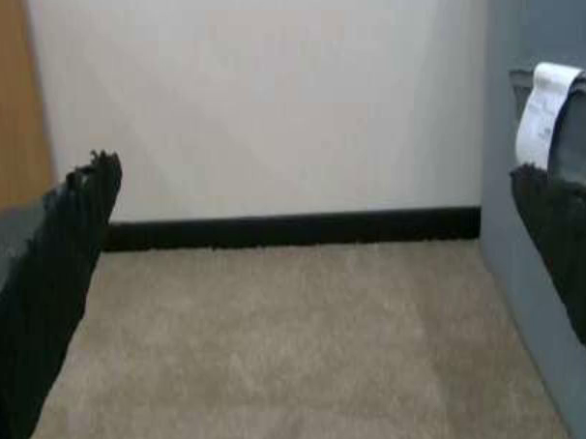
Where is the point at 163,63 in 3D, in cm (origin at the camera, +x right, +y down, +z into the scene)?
(-24.3, -22.0, 85.7)

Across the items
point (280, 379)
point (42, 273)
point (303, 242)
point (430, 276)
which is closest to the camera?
point (42, 273)

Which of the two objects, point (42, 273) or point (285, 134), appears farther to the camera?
point (285, 134)

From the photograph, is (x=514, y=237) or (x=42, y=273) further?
(x=514, y=237)

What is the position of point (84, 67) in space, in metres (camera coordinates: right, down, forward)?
(-0.399, -0.218, 0.866)

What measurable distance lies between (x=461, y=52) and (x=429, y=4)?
0.282ft

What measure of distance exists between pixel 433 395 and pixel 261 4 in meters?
0.551

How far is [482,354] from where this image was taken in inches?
26.16

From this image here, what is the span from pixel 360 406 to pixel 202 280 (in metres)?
0.365

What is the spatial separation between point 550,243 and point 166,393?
605 mm

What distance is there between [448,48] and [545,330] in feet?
1.343

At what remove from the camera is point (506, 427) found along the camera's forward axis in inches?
22.20

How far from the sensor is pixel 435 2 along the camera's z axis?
80.3cm

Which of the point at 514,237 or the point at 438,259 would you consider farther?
the point at 438,259

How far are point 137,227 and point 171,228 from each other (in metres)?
0.070

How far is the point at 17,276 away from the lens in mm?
80

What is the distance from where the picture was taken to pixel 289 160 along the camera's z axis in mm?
893

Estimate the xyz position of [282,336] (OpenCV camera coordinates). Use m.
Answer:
(-0.017, 0.131, 0.719)

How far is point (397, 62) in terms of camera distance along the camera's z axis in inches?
32.80

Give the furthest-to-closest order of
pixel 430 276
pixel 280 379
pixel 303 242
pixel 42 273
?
pixel 303 242
pixel 430 276
pixel 280 379
pixel 42 273

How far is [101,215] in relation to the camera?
0.113 meters

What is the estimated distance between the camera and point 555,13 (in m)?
0.631

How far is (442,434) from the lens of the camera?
22.14 inches
